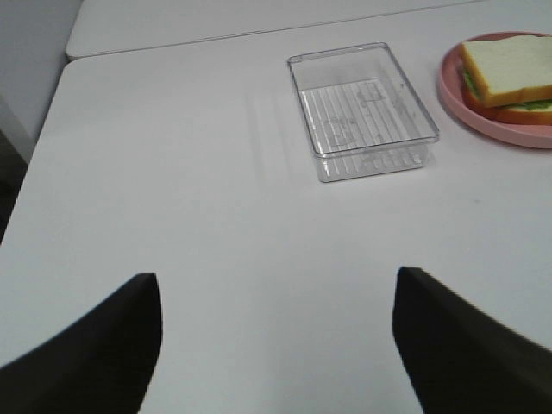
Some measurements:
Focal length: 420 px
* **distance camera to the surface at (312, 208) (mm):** 453
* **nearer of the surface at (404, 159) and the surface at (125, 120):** surface at (404, 159)
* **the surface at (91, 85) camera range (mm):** 634
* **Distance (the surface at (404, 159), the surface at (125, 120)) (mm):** 363
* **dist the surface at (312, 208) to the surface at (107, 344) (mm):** 375
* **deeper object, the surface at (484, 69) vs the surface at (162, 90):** surface at (162, 90)
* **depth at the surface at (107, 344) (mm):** 86
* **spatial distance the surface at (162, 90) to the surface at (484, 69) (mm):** 420
